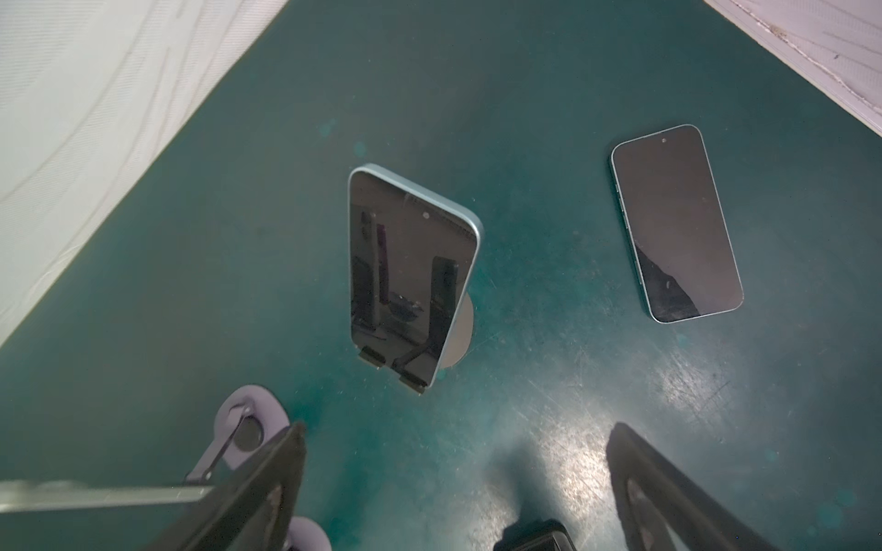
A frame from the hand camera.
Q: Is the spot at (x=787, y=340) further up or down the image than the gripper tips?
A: Up
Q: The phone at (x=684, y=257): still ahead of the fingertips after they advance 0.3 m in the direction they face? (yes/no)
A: No
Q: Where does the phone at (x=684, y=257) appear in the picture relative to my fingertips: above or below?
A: Above
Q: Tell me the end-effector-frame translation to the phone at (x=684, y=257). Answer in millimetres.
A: Right by 192 mm, down by 20 mm and forward by 174 mm
